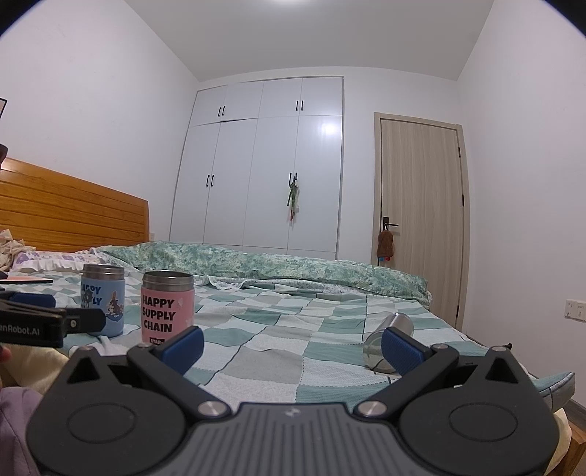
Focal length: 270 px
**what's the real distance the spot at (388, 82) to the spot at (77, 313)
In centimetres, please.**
Around 303 cm.

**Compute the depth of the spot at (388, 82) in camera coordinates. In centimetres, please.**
Around 221 cm.

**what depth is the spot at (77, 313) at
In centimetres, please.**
Around 14 cm.

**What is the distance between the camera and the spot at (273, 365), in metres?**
Around 0.34 m.

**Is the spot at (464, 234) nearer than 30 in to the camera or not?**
No.

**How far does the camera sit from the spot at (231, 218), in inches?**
Around 98 in.

